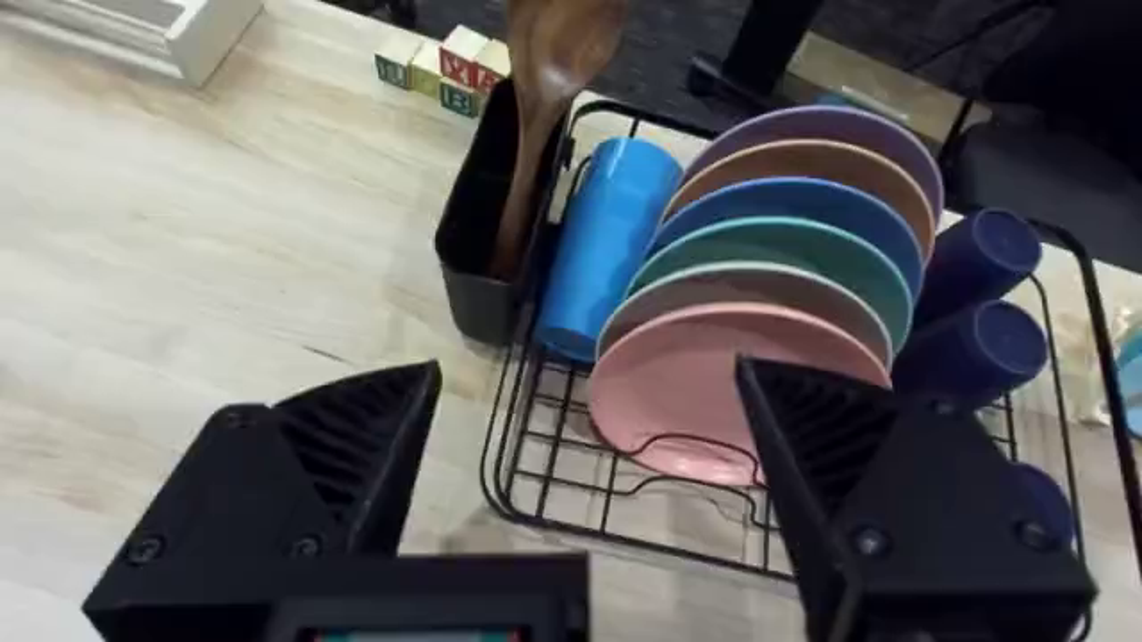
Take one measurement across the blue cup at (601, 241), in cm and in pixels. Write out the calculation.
Actual size ≈ 16.3 cm
Edge pixels: (555, 353), (644, 141)
Size in pixels = √((644 - 555)² + (353 - 141)²) = 230 px
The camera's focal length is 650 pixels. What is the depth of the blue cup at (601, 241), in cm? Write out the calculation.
Distance = focal length · actual size / size in pixels = 650 · 16.3 / 230 = 46.1 cm
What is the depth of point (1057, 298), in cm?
59.1
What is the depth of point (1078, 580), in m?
0.11
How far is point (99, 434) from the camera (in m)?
0.41
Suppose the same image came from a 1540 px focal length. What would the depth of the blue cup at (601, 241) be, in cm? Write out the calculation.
Distance = focal length · actual size / size in pixels = 1540 · 16.3 / 230 = 109.1 cm
